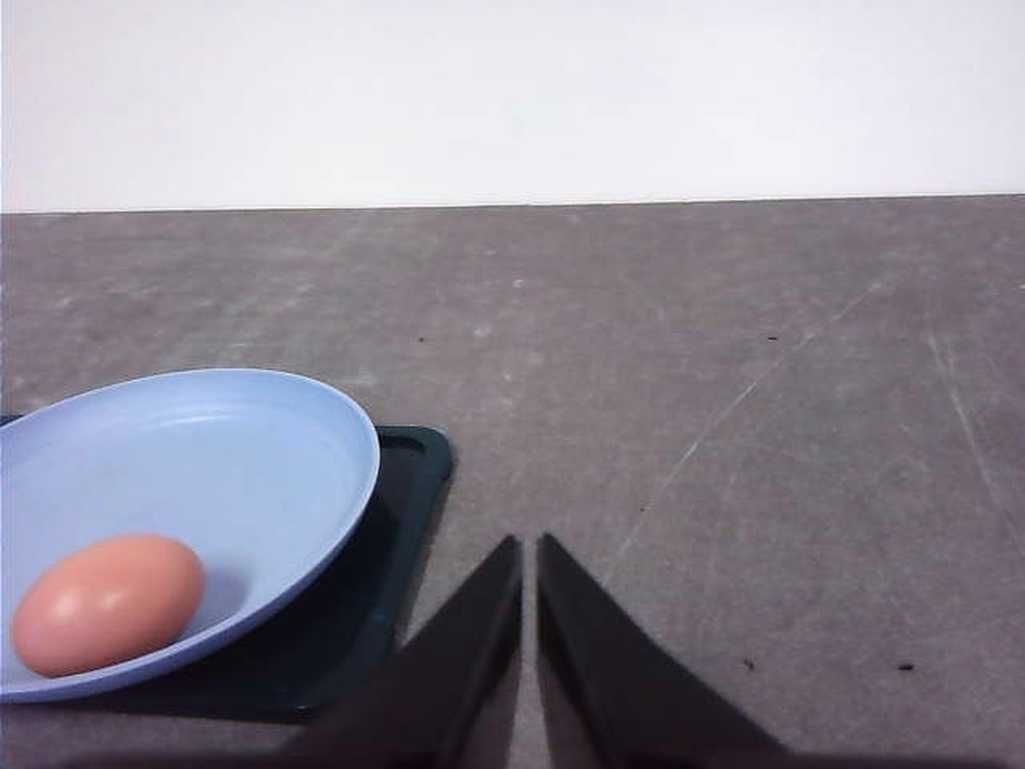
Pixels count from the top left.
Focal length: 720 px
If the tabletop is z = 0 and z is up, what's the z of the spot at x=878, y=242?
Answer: About 0.0 cm.
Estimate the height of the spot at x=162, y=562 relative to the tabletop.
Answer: About 4.2 cm.
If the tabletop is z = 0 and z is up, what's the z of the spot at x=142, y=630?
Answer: About 3.5 cm.
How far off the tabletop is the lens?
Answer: About 21.9 cm.
